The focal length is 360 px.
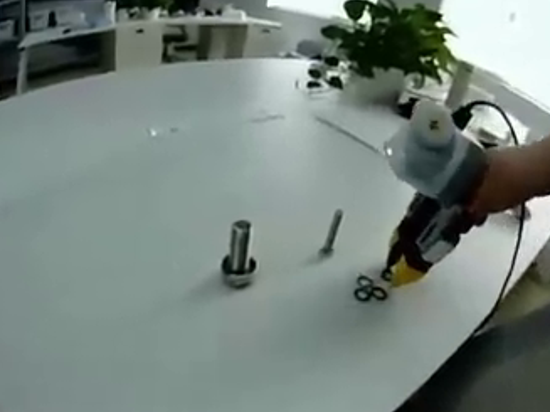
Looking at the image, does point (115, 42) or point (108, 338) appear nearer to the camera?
point (108, 338)

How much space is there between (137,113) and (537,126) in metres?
2.580

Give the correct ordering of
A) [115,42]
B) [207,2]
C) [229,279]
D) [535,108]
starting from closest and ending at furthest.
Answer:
[229,279] < [535,108] < [115,42] < [207,2]

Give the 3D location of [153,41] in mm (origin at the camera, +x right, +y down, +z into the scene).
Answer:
(-1033, -1472, 2738)

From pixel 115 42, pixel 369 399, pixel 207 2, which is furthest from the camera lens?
pixel 207 2

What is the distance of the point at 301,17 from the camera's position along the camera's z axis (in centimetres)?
372.1

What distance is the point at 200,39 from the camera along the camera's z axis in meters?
3.984

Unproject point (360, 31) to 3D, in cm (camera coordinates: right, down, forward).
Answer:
(24.4, -54.0, 96.5)

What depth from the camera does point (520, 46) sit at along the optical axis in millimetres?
2015

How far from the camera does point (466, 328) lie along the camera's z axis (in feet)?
1.115

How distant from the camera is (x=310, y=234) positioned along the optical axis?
0.437 metres

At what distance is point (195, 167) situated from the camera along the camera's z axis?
53.9cm

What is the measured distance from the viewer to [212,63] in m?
1.185

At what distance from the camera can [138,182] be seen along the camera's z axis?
19.13 inches

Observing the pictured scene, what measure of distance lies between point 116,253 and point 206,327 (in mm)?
142

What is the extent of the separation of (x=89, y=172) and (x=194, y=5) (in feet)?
12.258

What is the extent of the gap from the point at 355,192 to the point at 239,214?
19.4 cm

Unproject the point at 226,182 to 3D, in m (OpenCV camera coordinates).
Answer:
(-0.070, -0.035, 0.510)

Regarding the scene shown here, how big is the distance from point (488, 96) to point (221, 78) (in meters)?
1.278

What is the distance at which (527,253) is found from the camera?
502 mm

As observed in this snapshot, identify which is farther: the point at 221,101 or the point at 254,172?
the point at 221,101

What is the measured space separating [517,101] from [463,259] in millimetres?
2422

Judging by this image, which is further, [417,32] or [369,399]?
[417,32]
